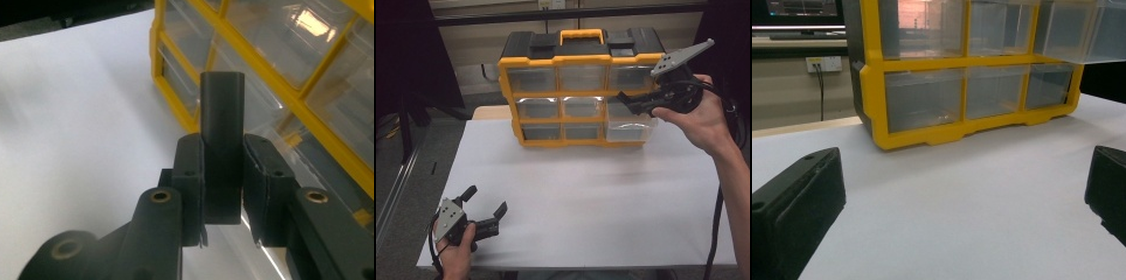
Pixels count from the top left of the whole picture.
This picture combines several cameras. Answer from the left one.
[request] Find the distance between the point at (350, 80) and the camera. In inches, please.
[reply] 6.8 inches
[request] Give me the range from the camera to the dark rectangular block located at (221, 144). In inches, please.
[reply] 3.8 inches
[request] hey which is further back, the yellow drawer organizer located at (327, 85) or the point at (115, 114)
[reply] the point at (115, 114)
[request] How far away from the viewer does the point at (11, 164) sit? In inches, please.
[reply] 15.1 inches
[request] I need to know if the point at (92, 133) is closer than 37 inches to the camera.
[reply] yes
